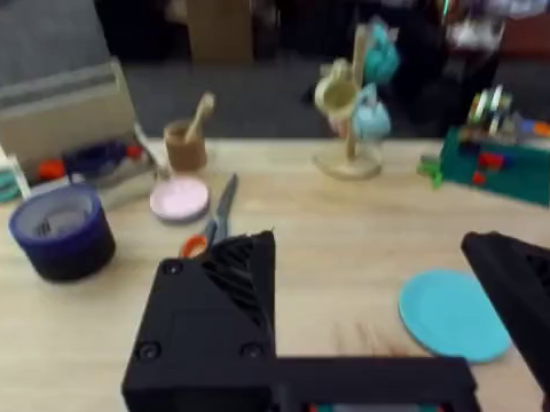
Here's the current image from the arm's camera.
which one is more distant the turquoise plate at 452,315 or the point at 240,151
point at 240,151
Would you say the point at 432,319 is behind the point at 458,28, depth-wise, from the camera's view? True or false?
false
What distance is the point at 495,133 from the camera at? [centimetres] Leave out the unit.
58.5
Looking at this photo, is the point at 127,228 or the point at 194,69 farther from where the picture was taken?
point at 194,69
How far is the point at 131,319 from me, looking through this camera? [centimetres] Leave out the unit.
44.8
